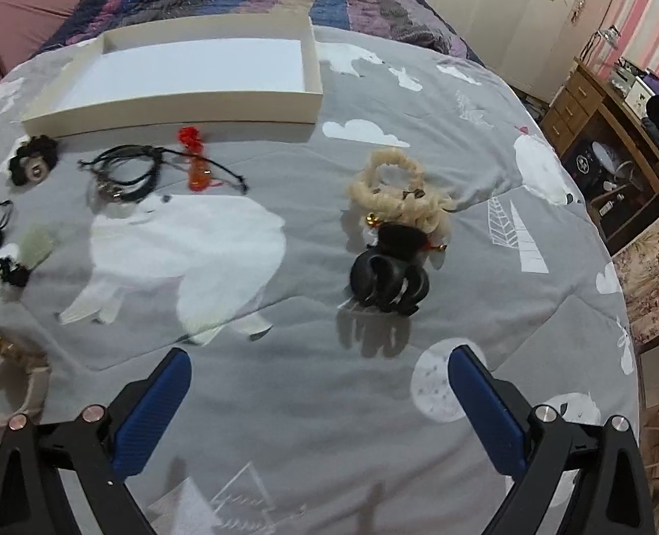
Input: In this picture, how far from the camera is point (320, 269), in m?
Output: about 0.201 meters
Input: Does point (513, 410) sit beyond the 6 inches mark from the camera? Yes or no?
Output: no
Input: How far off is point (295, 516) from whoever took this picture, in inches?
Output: about 5.1 inches
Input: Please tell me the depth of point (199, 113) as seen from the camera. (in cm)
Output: about 23.8 centimeters
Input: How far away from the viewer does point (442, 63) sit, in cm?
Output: about 40.0 centimeters
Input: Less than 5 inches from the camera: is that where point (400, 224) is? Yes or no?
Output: no
